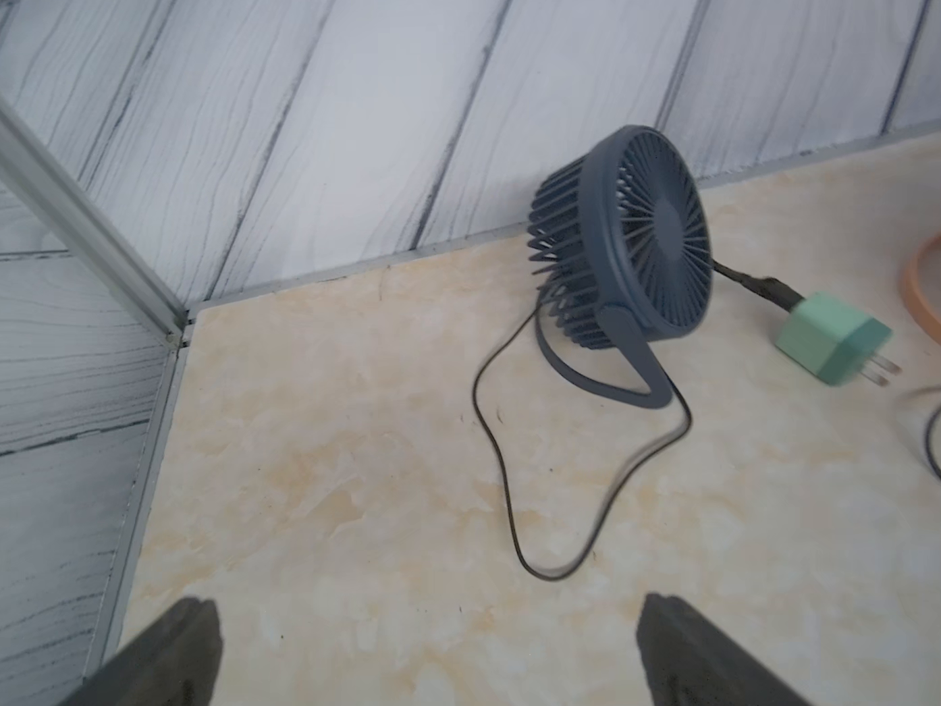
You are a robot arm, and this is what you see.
Question: If the arm adds an item to the right end of the row formed by the dark blue fan at 635,239 and the green plug at 831,339, which one does it go next to, the dark blue fan at 635,239 or the green plug at 831,339?
Answer: The green plug.

Question: Of the right or left border of the picture, which does the green plug at 831,339 sit away from?
Answer: Left.

Question: Sweeping right in the camera image, does the gripper travel toward or away from the dark blue fan at 635,239?
Answer: Toward.

